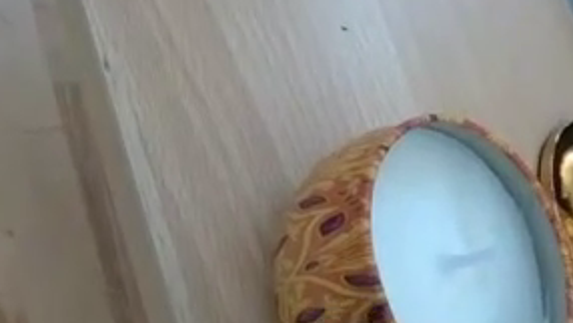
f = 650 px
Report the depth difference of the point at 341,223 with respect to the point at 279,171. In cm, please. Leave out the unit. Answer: -4
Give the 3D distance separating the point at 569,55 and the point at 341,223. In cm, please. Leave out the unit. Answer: 17
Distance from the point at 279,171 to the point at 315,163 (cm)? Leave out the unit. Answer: 1
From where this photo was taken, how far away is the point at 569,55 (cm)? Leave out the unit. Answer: 24
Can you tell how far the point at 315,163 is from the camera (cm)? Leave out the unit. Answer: 16
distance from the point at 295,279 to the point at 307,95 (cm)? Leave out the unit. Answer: 6
